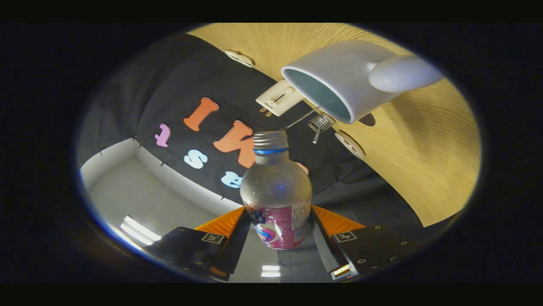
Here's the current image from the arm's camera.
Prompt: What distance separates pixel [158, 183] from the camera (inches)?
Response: 54.5 inches

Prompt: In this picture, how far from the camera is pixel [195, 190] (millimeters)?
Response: 1539 millimeters

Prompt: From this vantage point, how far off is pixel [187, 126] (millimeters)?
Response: 850 millimeters

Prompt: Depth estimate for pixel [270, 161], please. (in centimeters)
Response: 10.4 centimeters

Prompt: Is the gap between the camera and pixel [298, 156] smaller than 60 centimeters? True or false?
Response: False

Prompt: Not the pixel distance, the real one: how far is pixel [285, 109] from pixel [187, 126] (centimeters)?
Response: 76.1 centimeters

